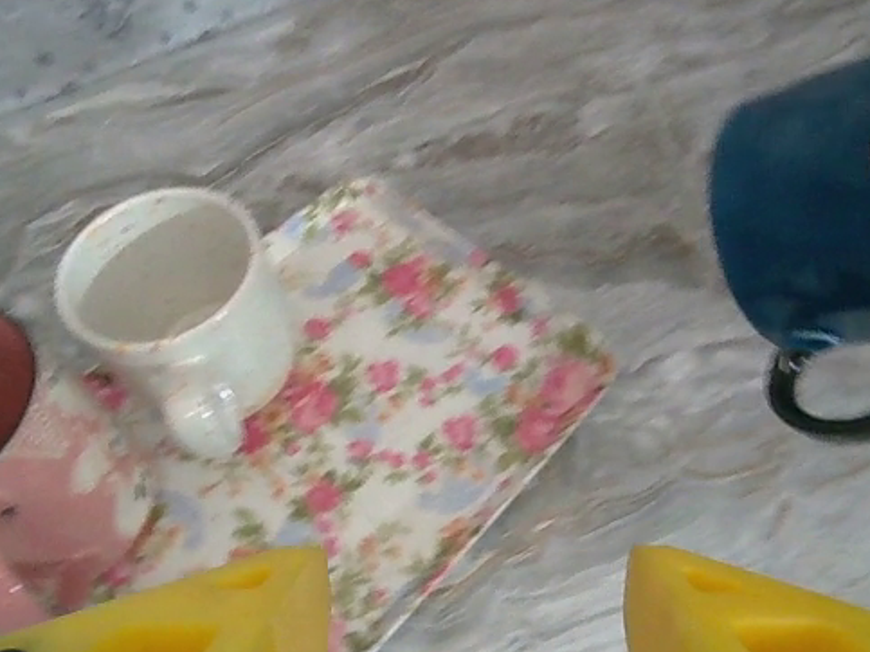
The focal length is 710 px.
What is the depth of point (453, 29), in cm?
55.4
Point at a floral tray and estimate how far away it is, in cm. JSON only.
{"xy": [440, 382], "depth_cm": 38.0}
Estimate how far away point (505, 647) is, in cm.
31.2
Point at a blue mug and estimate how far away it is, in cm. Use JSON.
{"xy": [831, 263], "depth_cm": 19.4}
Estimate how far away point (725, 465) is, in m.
0.356
